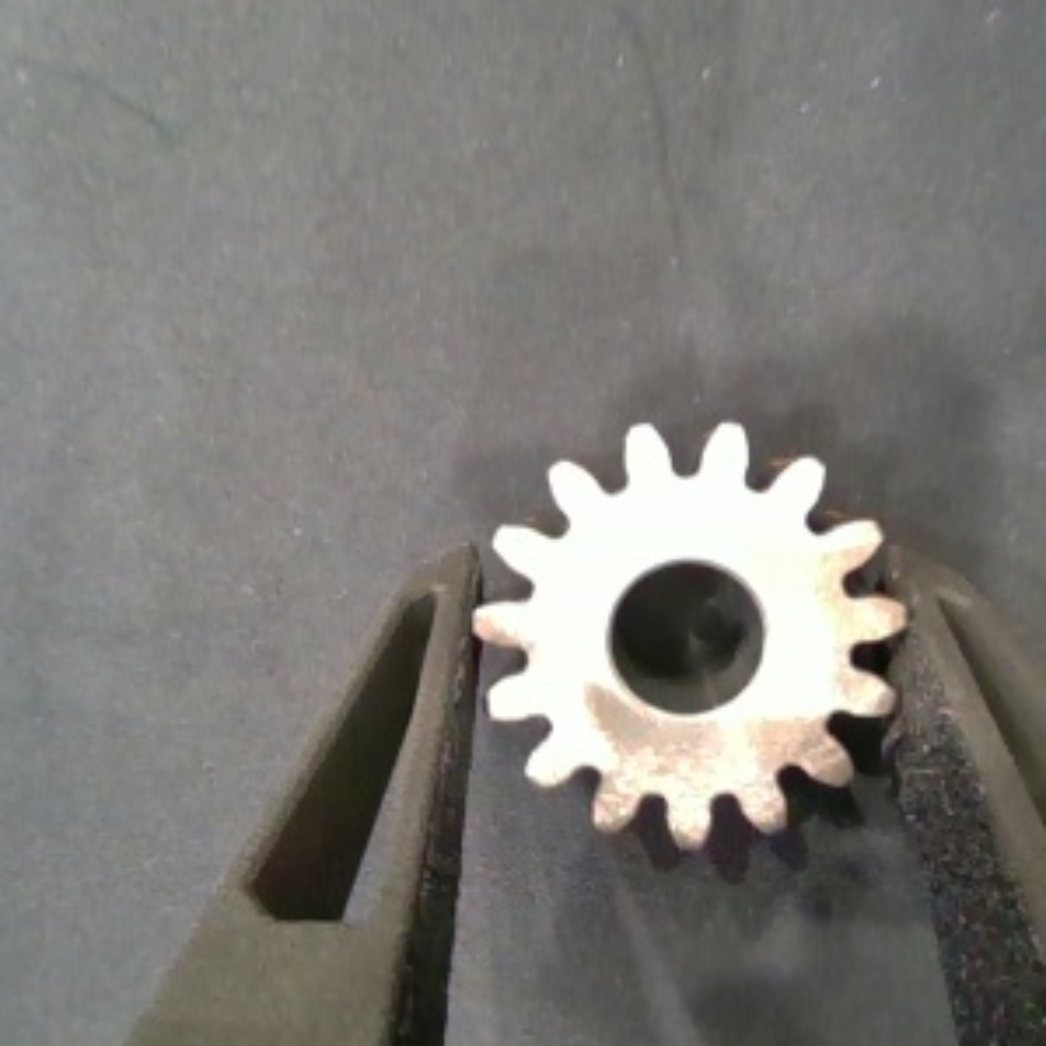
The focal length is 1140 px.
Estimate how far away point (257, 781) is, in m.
0.15
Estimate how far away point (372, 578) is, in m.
0.14
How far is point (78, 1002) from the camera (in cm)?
15.4
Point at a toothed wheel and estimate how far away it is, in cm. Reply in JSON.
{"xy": [687, 631], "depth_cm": 12.8}
